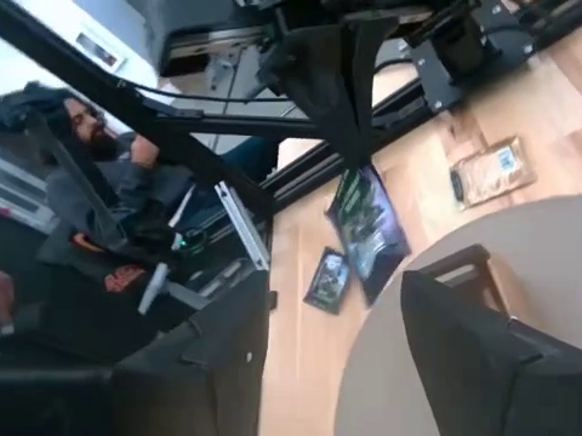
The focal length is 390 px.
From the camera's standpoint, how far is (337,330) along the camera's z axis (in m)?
0.436

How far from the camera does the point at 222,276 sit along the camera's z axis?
1.492m

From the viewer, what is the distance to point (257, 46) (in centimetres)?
20.5

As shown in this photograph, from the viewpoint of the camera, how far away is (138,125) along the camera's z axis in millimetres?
525

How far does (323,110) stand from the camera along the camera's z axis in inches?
8.70

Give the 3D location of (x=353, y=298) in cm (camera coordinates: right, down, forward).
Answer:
(7.1, 9.2, 44.3)

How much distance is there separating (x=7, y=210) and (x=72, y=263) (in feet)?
2.923

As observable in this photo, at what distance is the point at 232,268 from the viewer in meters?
1.474

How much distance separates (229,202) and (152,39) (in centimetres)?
42.7

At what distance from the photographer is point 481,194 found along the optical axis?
15.38 inches

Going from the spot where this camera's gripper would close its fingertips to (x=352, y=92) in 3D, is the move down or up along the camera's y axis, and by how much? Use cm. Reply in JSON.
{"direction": "up", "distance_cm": 9.1}

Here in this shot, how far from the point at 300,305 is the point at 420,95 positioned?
1.062 ft

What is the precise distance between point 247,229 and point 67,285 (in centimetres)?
135.5

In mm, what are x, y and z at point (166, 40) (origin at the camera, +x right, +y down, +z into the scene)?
(-54, -77, 171)

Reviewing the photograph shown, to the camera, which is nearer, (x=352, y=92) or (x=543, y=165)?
(x=352, y=92)

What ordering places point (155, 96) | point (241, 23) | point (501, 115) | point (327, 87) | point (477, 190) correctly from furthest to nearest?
point (155, 96) → point (501, 115) → point (477, 190) → point (327, 87) → point (241, 23)

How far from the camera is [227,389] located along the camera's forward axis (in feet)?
0.211

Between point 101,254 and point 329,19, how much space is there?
1.552 metres

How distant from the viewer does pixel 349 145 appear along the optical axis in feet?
0.742

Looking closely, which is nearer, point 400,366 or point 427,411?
point 427,411

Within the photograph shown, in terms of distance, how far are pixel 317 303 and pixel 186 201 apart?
1088mm

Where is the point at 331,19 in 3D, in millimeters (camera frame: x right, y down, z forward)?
(23, -110, 216)

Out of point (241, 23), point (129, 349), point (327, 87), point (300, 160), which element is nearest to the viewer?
point (241, 23)

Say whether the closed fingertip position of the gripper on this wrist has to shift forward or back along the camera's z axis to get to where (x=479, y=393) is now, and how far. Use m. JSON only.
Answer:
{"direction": "back", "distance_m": 0.041}

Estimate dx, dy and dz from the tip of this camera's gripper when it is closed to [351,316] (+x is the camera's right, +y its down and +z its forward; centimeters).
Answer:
(5.3, 9.0, 32.4)

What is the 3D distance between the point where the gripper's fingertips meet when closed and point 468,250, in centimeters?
22.8

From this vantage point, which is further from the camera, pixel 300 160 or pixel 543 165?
pixel 300 160
